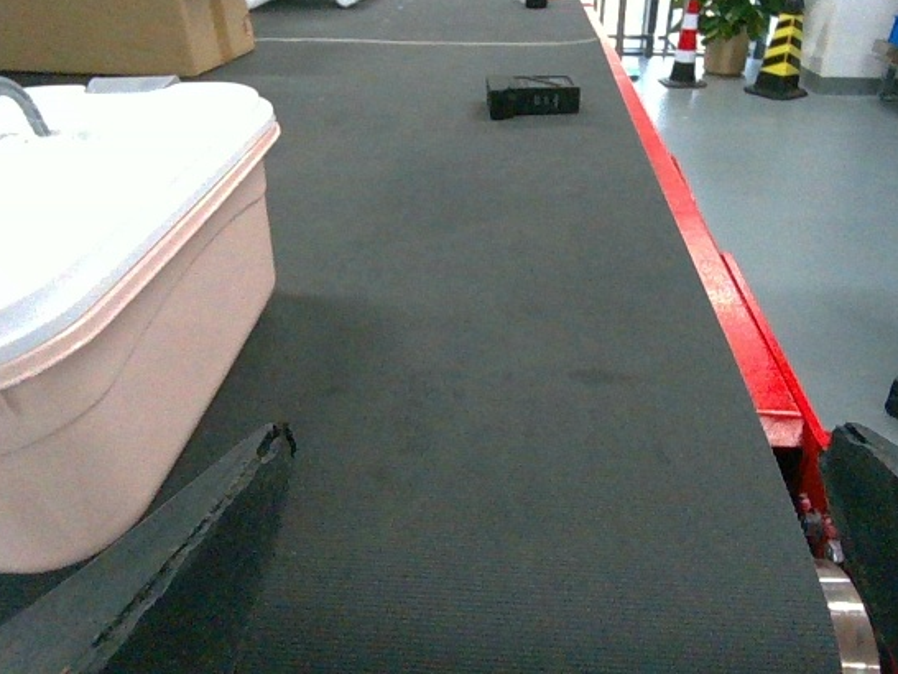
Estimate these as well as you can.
[INFO] forward gap from fingertips along the tool axis to the box seen at [122, 380]: 6.3 in.
[INFO] left/right shift for the box seen at [122, 380]: Left: 7.2 in.
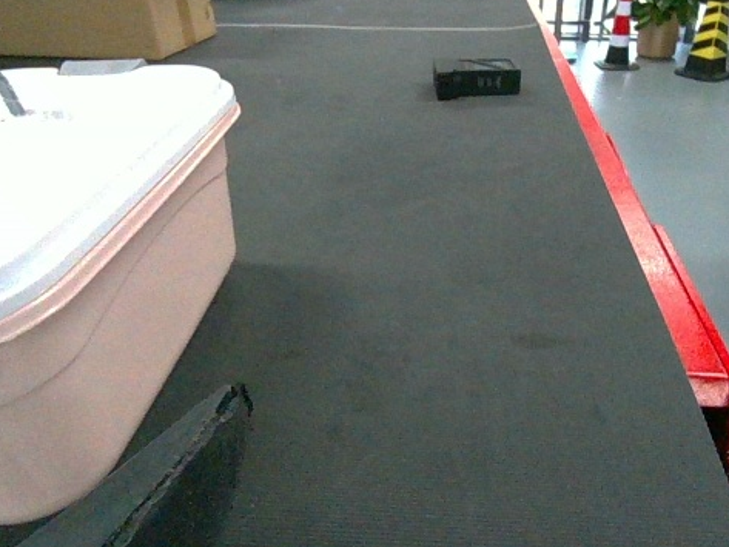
[INFO] forward gap from fingertips along the tool axis to the box seen at [90, 342]: 6.2 in.
[INFO] left/right shift for the box seen at [90, 342]: Left: 7.1 in.
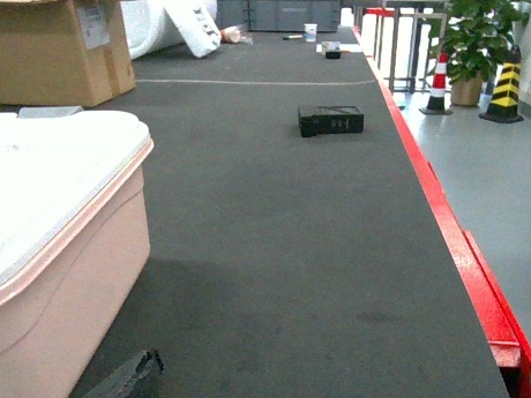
[INFO] forward gap from fingertips along the tool axis to the box seen at [28, 272]: 5.6 in.
[INFO] left/right shift for the box seen at [28, 272]: Left: 6.6 in.
